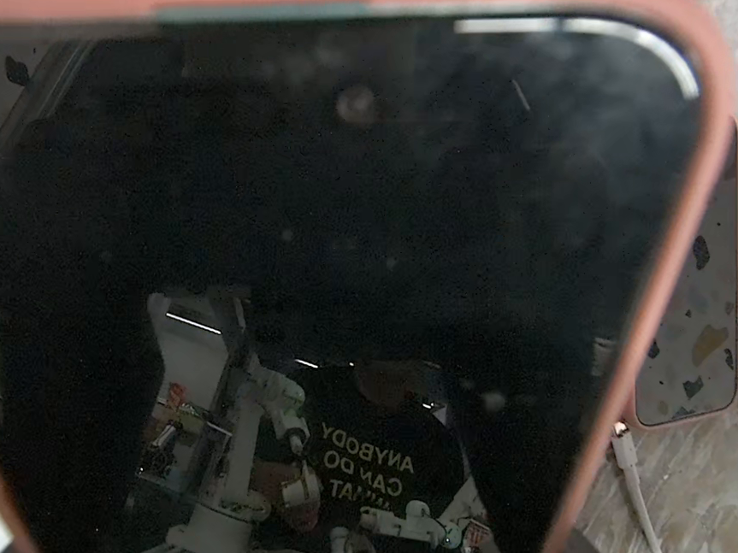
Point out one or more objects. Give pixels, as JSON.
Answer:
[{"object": "phone", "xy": [267, 220]}]

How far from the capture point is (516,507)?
0.083 m

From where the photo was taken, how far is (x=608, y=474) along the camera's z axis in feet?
1.055

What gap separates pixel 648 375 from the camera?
1.024ft

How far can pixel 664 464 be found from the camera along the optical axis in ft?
1.105

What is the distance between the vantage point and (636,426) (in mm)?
318

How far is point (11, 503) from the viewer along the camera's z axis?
0.230ft
